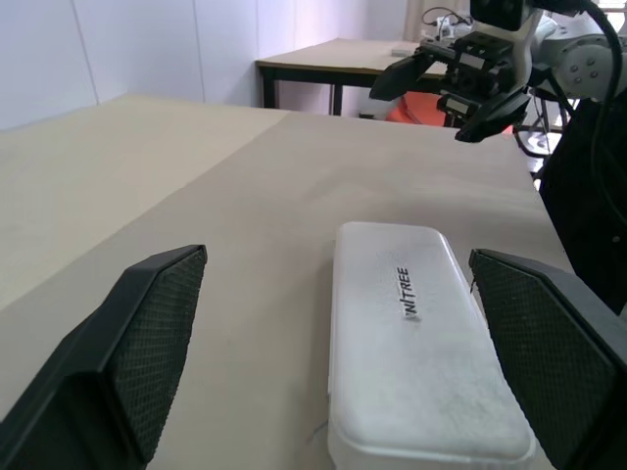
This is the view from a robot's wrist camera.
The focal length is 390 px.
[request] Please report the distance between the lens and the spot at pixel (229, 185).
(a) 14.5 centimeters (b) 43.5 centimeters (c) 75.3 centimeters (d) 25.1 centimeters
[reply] b
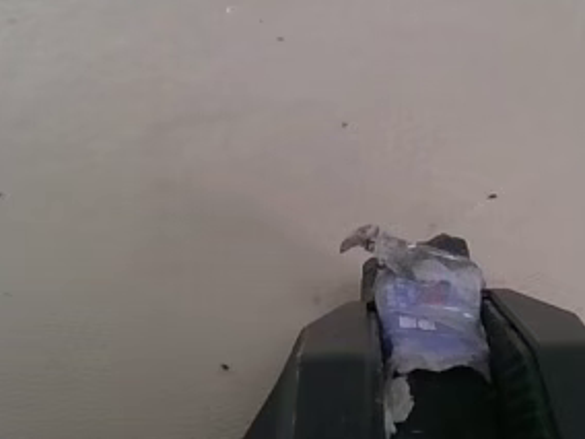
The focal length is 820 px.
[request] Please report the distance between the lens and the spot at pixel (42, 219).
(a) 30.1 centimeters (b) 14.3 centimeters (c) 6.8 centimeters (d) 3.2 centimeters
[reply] b
